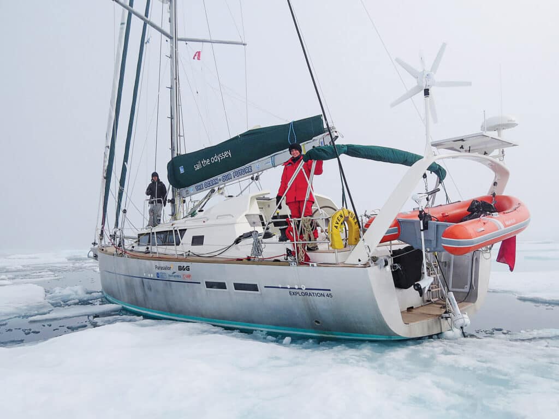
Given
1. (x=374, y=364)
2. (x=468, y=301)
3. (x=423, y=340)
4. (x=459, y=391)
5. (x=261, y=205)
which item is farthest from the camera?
(x=261, y=205)

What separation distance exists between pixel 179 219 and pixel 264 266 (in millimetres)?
3480

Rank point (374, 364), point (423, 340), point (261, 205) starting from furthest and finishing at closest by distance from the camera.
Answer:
point (261, 205), point (423, 340), point (374, 364)

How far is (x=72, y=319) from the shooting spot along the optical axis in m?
8.31

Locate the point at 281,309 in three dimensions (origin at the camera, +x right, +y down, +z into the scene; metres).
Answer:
(0.03, 1.44, 5.77)

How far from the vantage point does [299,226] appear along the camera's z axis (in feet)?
19.4

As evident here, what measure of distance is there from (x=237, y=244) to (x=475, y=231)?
3.77m

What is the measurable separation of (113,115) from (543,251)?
21.4m

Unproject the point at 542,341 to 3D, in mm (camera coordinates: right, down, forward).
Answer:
(3475, 1739, 5266)

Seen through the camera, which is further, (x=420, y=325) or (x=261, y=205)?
(x=261, y=205)

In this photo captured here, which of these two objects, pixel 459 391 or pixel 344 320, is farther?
pixel 344 320

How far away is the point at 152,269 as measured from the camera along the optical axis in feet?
24.9

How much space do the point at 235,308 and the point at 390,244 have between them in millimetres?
2592

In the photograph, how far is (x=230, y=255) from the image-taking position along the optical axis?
697 centimetres

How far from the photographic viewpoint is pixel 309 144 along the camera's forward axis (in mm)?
6598

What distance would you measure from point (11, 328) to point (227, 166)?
5.22 meters

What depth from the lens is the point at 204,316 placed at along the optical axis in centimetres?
681

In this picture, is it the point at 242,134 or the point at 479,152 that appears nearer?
the point at 479,152

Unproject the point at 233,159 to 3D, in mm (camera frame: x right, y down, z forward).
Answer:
(-850, -920, 7352)

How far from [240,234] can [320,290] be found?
232 centimetres

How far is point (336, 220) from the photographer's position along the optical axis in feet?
18.1

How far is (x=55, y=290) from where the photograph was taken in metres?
11.9

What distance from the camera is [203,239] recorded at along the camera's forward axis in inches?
295
